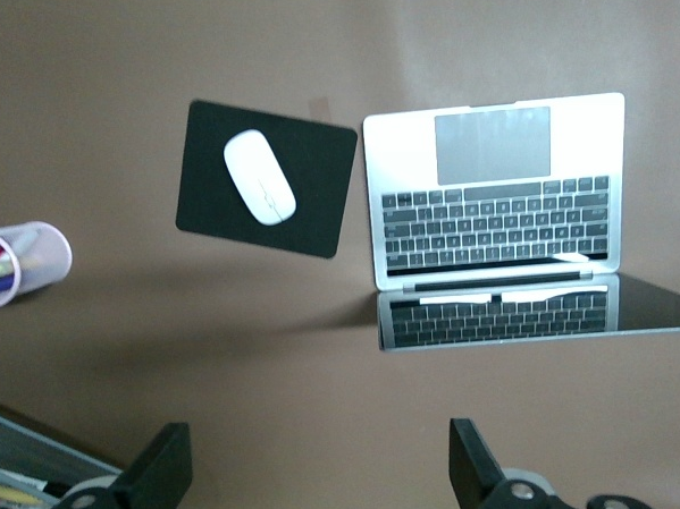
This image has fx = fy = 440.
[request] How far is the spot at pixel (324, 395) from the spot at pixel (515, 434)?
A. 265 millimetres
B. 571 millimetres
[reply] A
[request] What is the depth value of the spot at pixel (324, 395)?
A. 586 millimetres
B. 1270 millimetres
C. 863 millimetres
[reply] A
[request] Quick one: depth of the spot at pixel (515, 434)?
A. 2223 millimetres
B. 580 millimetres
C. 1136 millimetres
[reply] B
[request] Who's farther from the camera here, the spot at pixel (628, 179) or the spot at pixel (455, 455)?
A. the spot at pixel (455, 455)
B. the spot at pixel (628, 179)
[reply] B
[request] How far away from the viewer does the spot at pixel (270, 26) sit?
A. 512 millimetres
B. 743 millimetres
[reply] A
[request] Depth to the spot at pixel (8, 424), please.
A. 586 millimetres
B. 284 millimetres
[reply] A
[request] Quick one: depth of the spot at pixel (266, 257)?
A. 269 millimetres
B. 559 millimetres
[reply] B
